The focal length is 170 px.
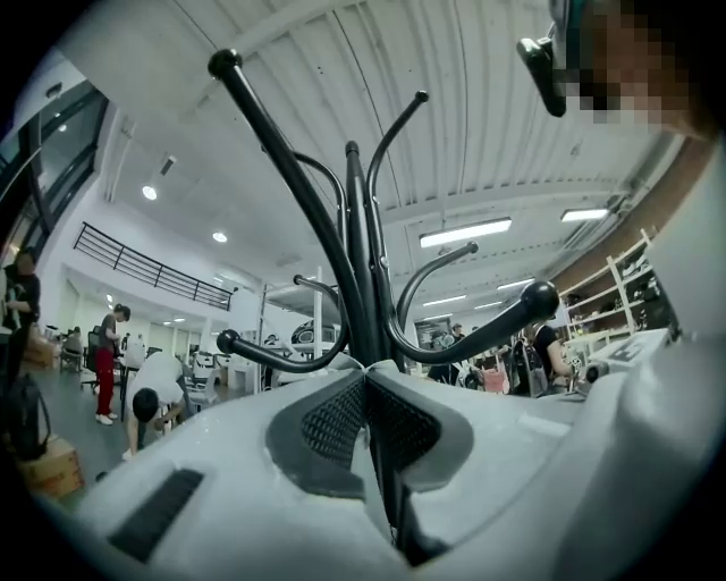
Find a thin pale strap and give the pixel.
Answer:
(379, 367)

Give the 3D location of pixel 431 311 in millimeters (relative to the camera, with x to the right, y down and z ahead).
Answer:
(1773, 636, 4255)

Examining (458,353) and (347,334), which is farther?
(347,334)

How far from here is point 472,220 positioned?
7.030 feet

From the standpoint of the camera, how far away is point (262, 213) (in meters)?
1.803

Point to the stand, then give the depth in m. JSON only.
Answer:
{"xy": [361, 261], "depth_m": 0.167}

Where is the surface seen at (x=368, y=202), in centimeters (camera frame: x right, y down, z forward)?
(0.6, -10.5, 19.9)

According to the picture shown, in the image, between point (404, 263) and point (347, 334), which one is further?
point (404, 263)

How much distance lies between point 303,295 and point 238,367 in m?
4.802

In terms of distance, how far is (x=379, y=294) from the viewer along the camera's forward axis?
6.01 inches

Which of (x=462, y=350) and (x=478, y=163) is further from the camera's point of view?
(x=478, y=163)

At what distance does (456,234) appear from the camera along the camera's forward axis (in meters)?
1.858

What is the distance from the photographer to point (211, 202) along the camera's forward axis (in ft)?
4.911

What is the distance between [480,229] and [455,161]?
853 mm

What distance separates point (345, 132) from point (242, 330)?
5.458 metres

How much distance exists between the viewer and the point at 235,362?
424.4cm

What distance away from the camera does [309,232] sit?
2205mm

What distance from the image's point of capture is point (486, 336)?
83 mm

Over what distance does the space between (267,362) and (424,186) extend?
206.7 centimetres
